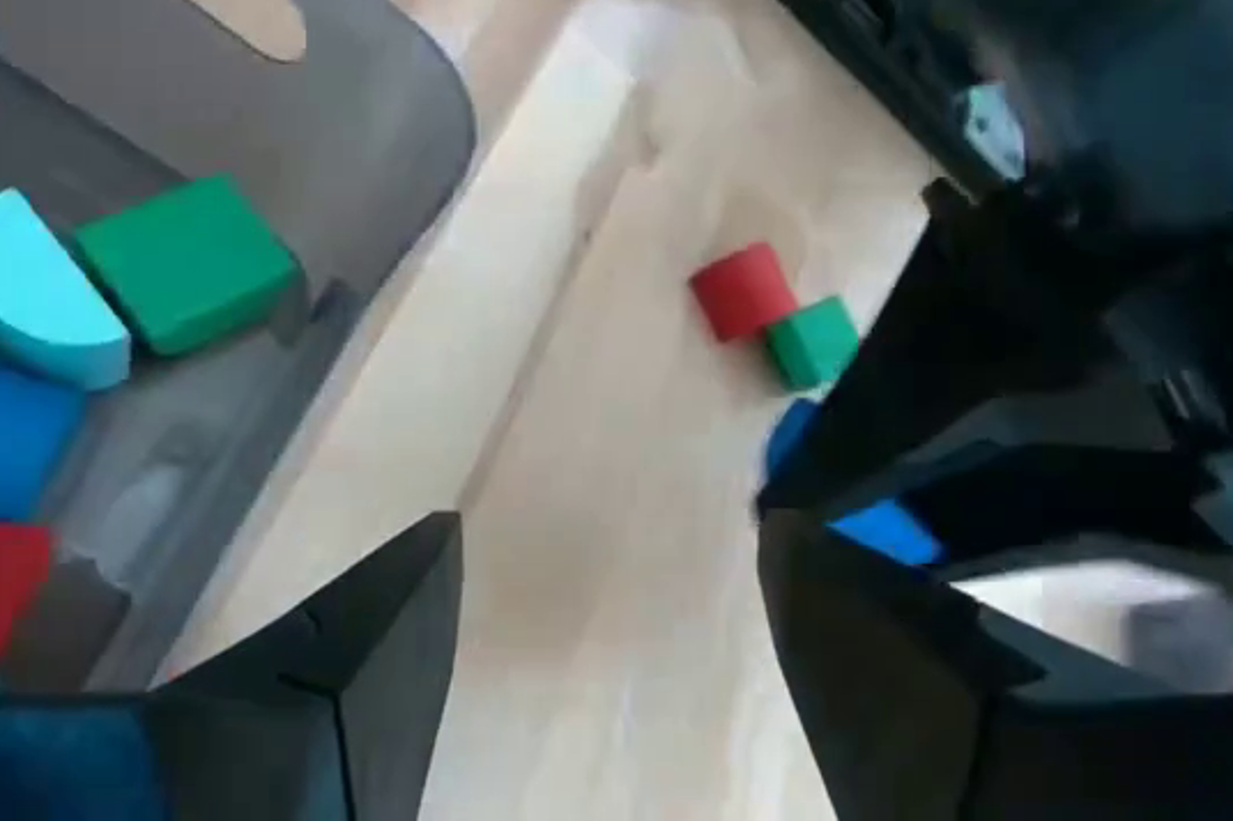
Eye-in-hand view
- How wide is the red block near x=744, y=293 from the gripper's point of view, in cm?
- About 3.2 centimeters.
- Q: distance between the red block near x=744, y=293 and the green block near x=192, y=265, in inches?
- About 7.5 inches.
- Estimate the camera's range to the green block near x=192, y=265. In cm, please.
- About 16.4 centimeters.
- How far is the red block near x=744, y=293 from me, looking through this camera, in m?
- About 0.274 meters.
